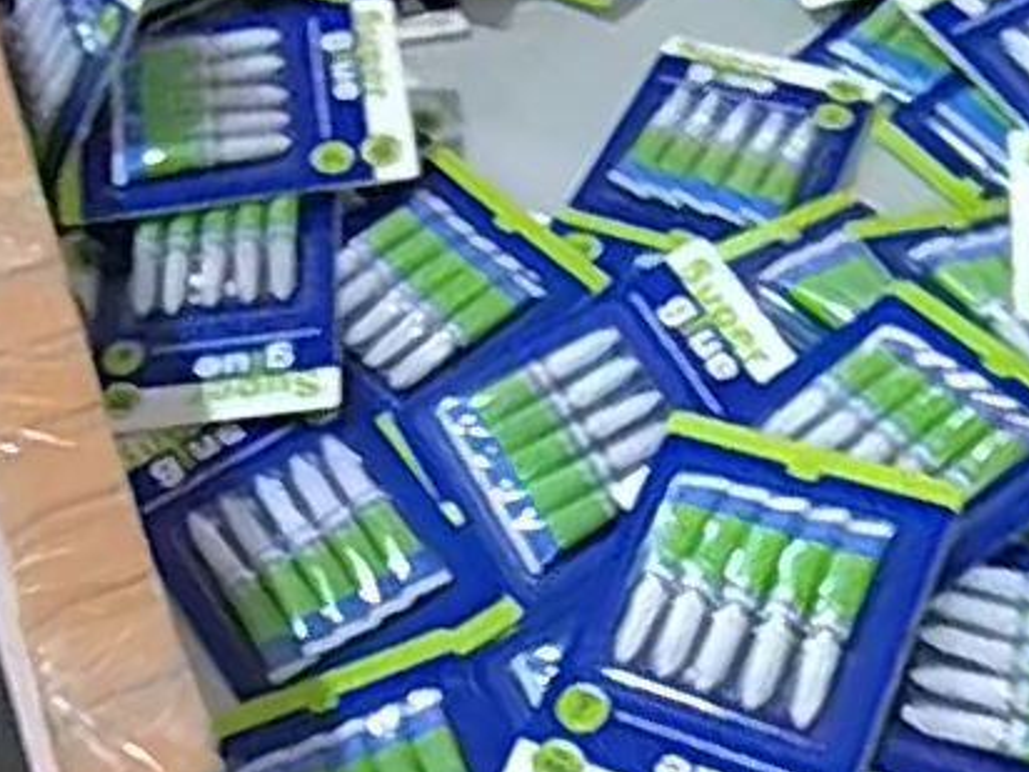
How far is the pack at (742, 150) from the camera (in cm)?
80.3
